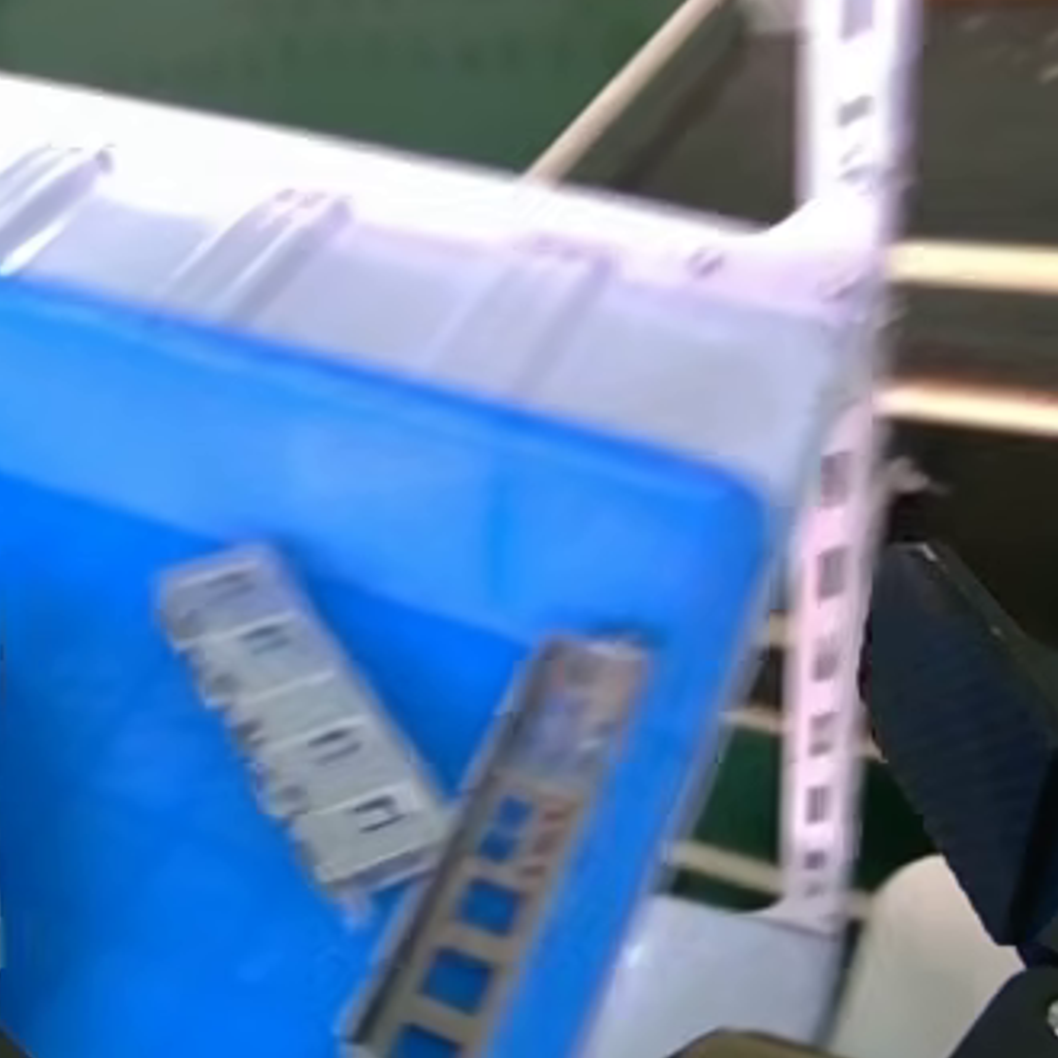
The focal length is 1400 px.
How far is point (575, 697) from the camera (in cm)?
35.4
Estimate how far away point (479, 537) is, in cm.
38.8
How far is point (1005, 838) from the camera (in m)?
0.125
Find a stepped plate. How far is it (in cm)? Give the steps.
Pixel: (296, 713)
Endpoints: (242, 755), (358, 674)
Apparent size = sqrt((358 - 242)^2 + (755 - 674)^2) = 141 px
True size: about 3.8 cm
Distance from the camera = focal length * true size / apparent size = 1400 * 3.8 / 141 = 37.7 cm
